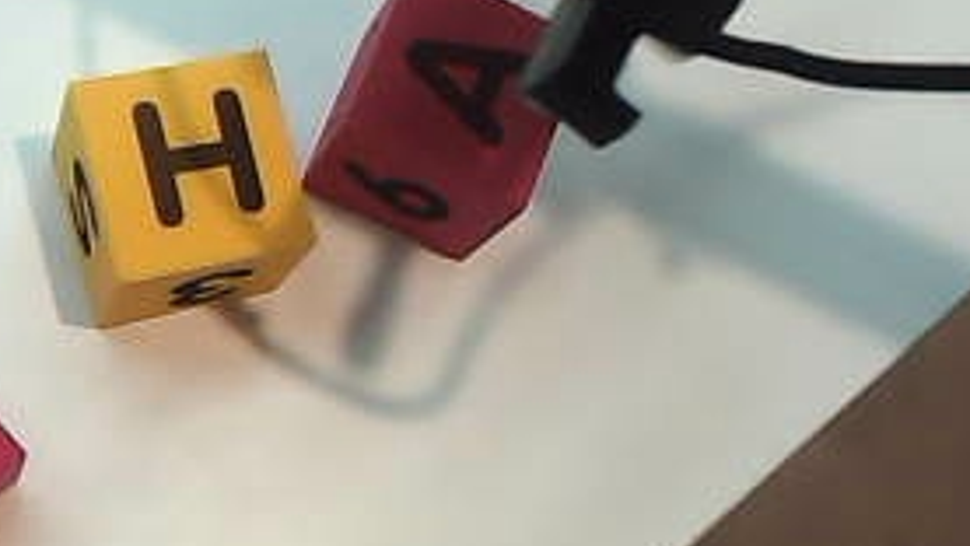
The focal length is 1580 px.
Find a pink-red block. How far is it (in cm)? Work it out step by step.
Pixel: (432, 148)
Endpoints: (350, 67), (543, 158)
Size in the image = √((543 − 350)² + (158 − 67)²) = 213 px
True size ≈ 5.3 cm
Distance = focal length × true size / size in the image = 1580 × 5.3 / 213 = 39.3 cm
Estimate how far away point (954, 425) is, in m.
1.36
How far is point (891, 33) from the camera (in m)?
0.49
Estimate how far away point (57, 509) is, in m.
0.41
